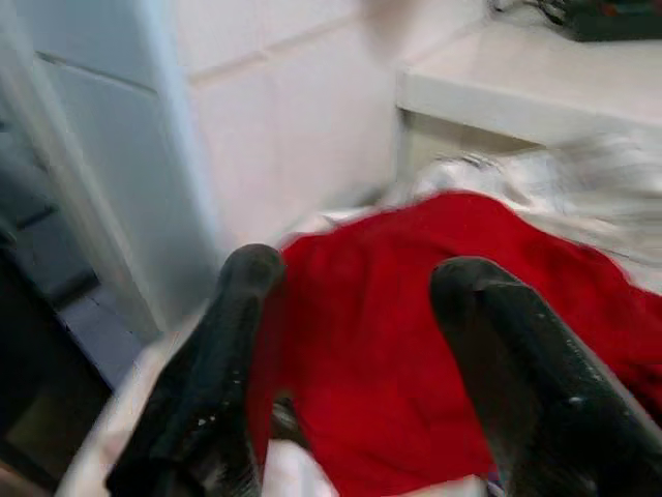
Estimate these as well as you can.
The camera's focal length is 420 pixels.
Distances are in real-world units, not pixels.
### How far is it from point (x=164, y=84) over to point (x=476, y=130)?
249 mm.

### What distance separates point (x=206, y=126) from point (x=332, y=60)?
106 mm.

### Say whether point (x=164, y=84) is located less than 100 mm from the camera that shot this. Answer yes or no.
No.

